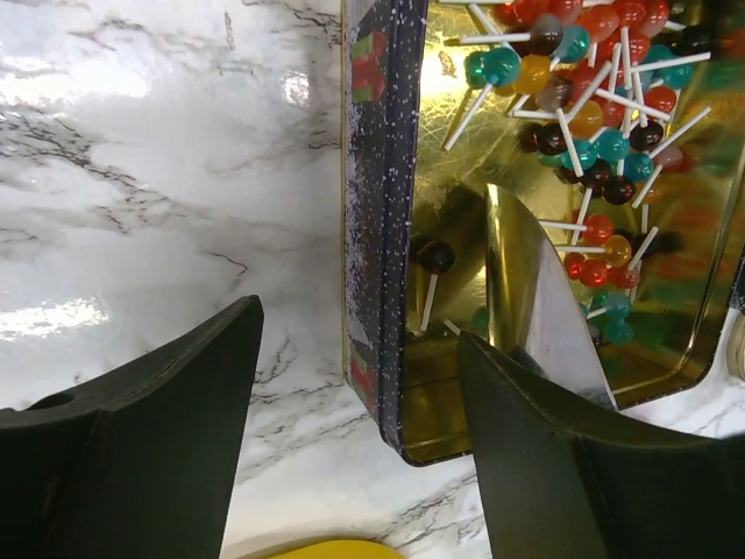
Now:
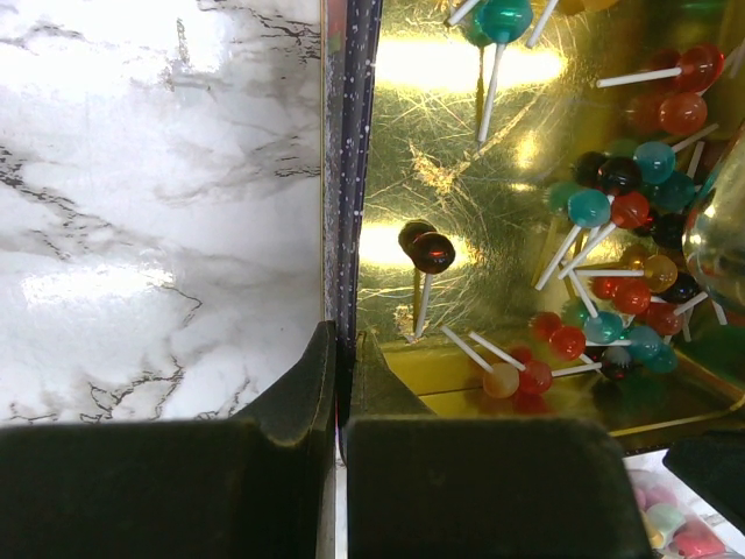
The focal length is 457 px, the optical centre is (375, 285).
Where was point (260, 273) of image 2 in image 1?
[297, 237]
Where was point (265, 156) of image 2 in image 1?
[300, 131]
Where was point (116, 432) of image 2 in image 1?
on the gripper
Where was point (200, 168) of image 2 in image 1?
[245, 143]
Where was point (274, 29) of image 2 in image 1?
[305, 20]
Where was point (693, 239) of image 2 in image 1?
moved
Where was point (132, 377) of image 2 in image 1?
hidden
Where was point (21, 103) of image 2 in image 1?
[91, 90]
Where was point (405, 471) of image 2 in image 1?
on the gripper
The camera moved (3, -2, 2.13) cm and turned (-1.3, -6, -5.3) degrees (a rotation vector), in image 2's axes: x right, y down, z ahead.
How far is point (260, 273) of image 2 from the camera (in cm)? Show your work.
In image 1: (297, 237)
Lens distortion: small
Corrected for the turn = (297, 237) rotated by (1.3, 6, 5.3) degrees = (351, 222)
Parallax in x = 351 - 260 = 91 px
Pixels from centre = 351 - 375 = -24 px
Depth = (focal length · move right - pixels from centre · move ahead) / parallax = (457 · 3 - (-24) · 2.13) / 91 = (1371 - (-51.12)) / 91 = 1422.12 / 91 = 15.6 cm
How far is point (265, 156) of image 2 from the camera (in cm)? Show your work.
In image 1: (300, 131)
Lens distortion: small
Corrected for the turn = (300, 131) rotated by (1.3, 6, 5.3) degrees = (363, 117)
Parallax in x = 363 - 265 = 98 px
Pixels from centre = 363 - 375 = -12 px
Depth = (focal length · move right - pixels from centre · move ahead) / parallax = (457 · 3 - (-12) · 2.13) / 98 = (1371 - (-25.56)) / 98 = 1396.56 / 98 = 14.3 cm
